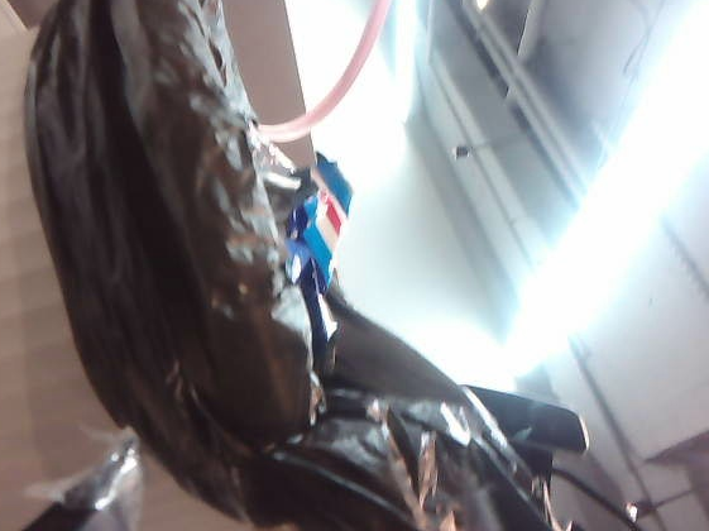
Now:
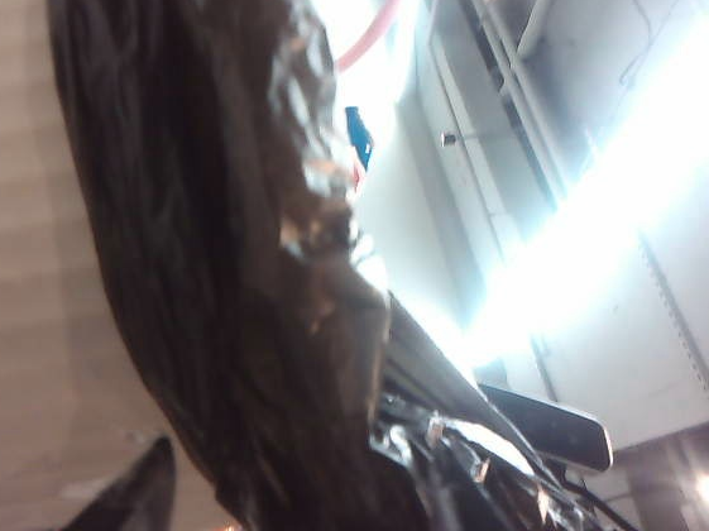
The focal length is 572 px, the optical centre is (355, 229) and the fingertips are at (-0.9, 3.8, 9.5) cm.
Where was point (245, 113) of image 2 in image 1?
[179, 211]
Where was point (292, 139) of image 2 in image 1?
[216, 225]
